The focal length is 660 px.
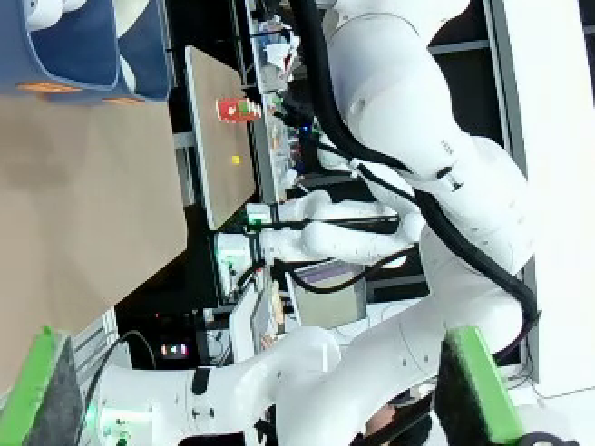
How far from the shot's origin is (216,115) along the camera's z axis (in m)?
2.271

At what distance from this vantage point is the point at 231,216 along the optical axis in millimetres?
2317

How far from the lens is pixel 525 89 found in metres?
4.206

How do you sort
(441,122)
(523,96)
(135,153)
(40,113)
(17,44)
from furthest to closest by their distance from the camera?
(523,96) → (135,153) → (40,113) → (441,122) → (17,44)

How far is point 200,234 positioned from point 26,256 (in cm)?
143.7

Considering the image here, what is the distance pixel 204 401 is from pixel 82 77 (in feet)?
1.898

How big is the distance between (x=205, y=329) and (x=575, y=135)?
10.023ft

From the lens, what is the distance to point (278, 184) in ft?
11.451

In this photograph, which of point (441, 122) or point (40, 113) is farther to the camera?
point (40, 113)

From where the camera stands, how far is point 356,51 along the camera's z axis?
20.91 inches

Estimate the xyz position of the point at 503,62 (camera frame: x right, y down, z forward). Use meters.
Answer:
(1.461, -1.094, 4.373)

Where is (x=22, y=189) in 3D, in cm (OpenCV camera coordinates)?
(-24.5, -2.7, 55.2)

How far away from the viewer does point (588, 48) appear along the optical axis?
13.616 feet

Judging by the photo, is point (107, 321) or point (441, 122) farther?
point (107, 321)

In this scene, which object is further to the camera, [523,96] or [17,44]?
[523,96]

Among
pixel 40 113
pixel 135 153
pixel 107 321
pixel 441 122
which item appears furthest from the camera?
pixel 107 321

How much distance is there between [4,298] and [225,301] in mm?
1622

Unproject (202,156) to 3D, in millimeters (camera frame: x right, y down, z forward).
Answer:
(-288, -200, 1973)

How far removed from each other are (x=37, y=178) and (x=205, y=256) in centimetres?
140.9

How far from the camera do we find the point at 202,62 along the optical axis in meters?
2.164

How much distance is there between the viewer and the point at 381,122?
20.61 inches

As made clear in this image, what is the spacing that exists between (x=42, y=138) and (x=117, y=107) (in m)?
0.249

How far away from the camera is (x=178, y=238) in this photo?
3.623 feet
